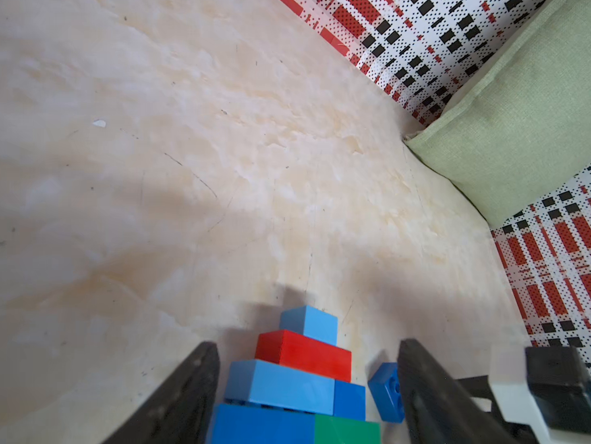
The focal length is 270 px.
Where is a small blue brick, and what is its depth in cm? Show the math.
Pixel: (307, 321)
Opposite edges: (282, 313), (337, 331)
Size in the image = √((337 − 282)² + (331 − 313)²) = 58 px
Actual size ≈ 4.3 cm
Depth = focal length × actual size / size in the image = 270 × 4.3 / 58 = 20.0 cm
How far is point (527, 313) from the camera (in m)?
0.644
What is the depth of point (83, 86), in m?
0.180
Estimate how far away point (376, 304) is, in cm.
29.0
